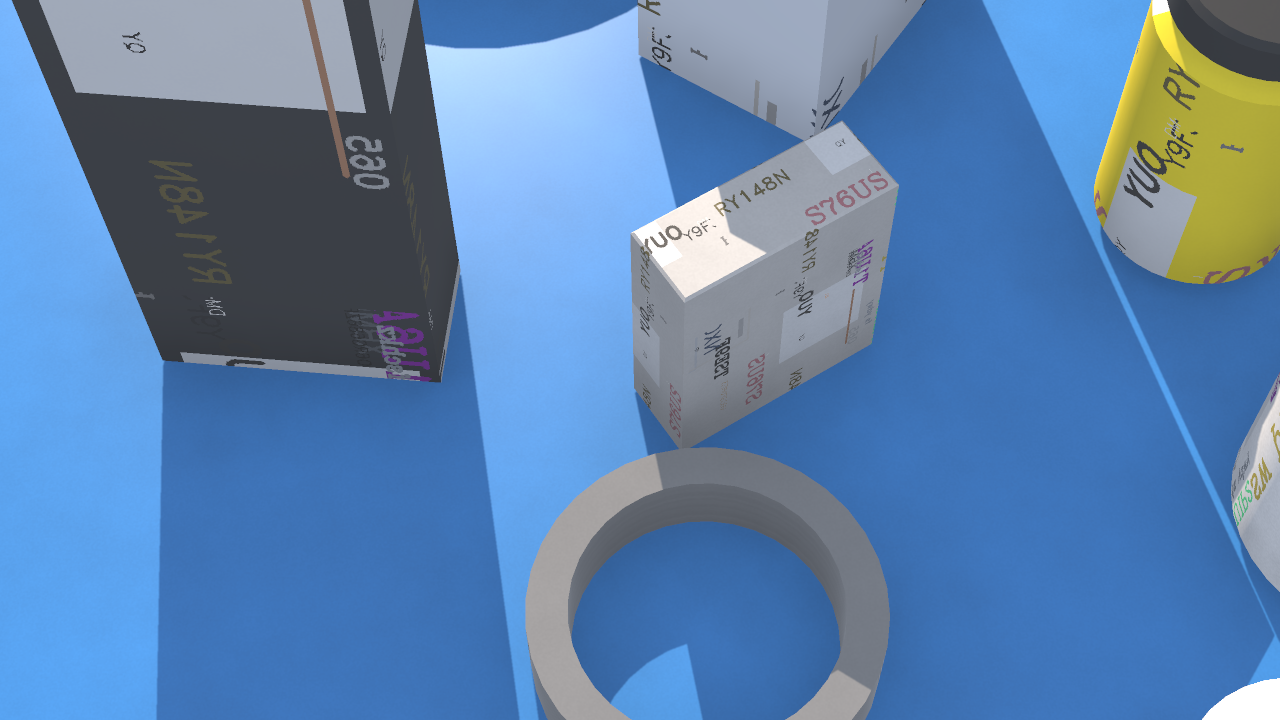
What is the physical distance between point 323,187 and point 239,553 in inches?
4.72

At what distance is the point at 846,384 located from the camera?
1.982 ft

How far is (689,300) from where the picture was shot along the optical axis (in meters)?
0.521

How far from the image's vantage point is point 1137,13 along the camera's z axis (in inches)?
26.70

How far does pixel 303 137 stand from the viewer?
50.4 centimetres

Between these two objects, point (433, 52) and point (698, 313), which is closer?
point (698, 313)

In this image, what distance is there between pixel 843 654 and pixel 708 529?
0.213 feet

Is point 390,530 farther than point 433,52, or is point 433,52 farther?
point 433,52

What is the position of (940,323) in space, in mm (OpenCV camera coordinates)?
(93, -11, 615)

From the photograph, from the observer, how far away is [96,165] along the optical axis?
52.3 cm

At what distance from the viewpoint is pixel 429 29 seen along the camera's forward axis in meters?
0.678

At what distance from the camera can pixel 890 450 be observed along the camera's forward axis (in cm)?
59.2

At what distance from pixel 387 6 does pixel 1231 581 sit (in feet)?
0.947

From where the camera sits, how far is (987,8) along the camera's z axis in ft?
2.231

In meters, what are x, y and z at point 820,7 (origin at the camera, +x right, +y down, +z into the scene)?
(0.054, -0.105, 0.594)

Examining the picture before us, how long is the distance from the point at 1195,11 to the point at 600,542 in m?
0.217

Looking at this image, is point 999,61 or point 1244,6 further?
point 999,61
